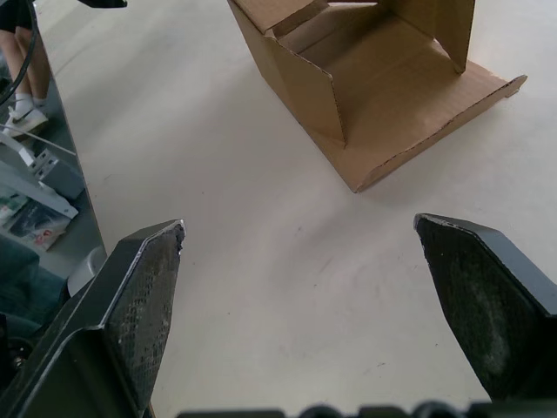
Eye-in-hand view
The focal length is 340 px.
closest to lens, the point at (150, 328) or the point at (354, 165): the point at (150, 328)
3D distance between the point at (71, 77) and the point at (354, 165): 38.7 cm
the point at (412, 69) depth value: 20.8 cm
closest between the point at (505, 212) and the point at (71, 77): the point at (505, 212)
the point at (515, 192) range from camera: 15.3 cm
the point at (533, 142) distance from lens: 16.0 cm
